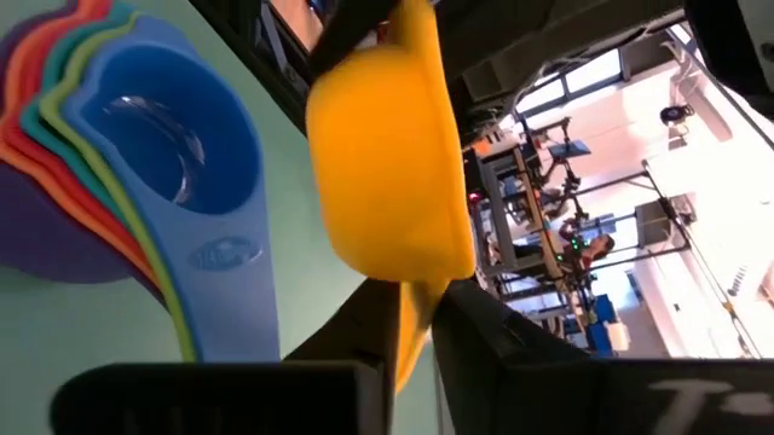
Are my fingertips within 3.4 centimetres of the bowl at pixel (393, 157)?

no

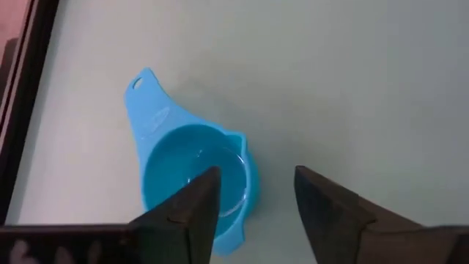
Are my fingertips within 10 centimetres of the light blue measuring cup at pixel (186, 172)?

yes

